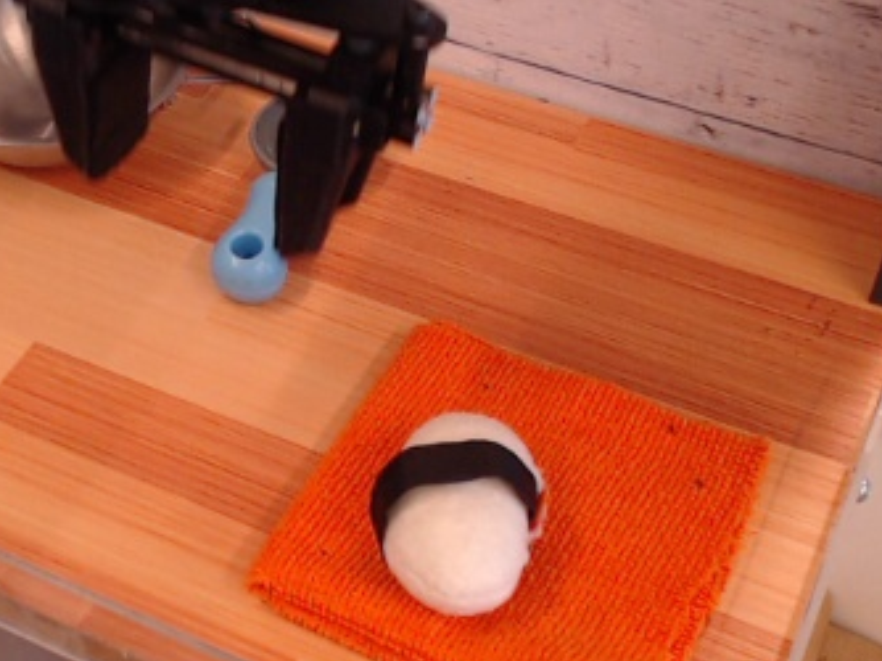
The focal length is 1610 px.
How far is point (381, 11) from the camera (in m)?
0.325
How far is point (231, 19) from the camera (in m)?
0.351
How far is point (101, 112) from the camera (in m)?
0.373
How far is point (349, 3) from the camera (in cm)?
32.6
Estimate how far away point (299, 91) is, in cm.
33.4
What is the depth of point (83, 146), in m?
0.375
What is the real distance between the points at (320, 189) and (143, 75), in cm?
6.6
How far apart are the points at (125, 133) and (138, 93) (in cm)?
1.0
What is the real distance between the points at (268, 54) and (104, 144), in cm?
5.6
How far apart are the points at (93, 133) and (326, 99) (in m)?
0.069
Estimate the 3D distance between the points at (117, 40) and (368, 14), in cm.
6.4
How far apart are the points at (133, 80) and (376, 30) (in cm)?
8.2
